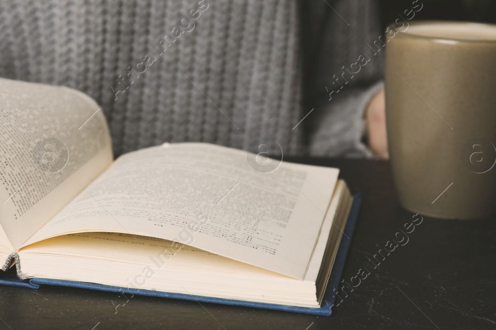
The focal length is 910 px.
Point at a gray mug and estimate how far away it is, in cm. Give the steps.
Pixel: (459, 114)
Edges: (447, 218), (468, 23)
Span in pixels = √((468 − 447)² + (218 − 23)²) = 196 px
Physical span ≈ 10.2 cm
Depth = focal length × physical span ÷ span in pixels = 910 × 10.2 ÷ 196 = 47.4 cm
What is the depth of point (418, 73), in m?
0.471
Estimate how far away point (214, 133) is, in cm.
73.0
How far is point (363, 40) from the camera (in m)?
0.774
